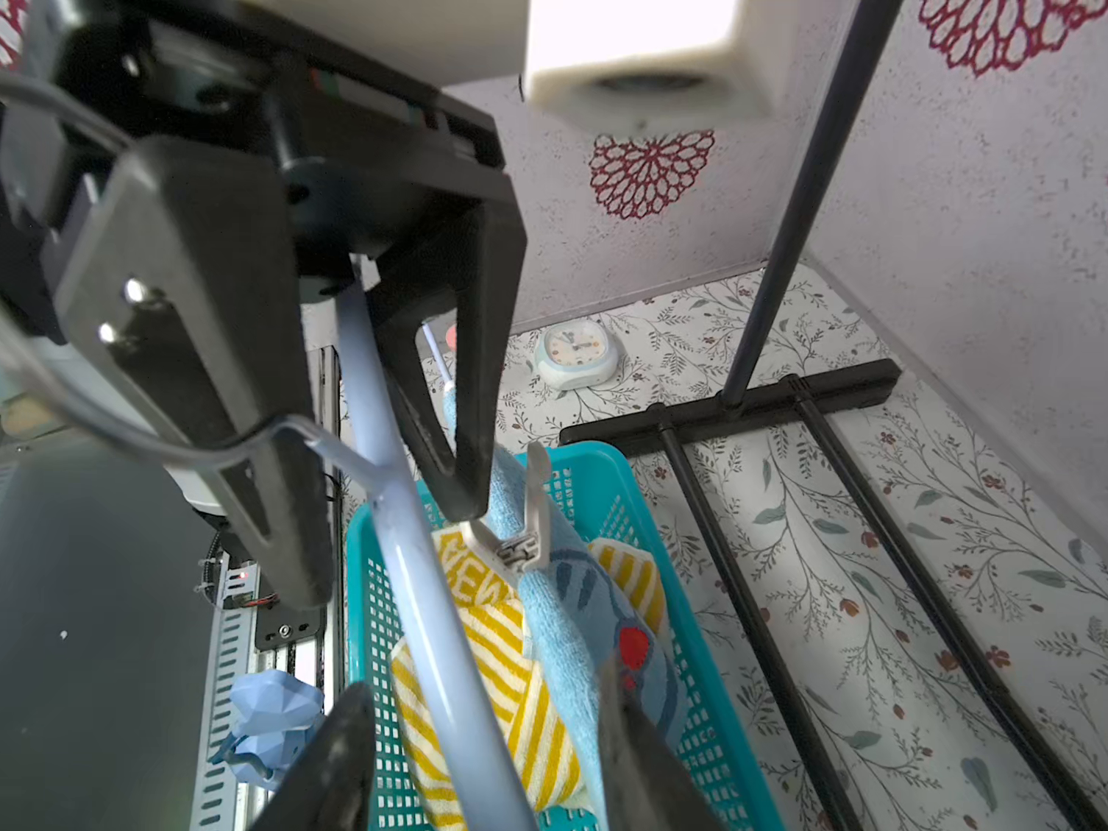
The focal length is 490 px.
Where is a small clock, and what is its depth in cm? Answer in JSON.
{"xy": [577, 355], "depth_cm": 65.1}
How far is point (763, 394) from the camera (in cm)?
56.0
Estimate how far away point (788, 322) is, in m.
0.667
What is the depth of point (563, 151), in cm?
62.8
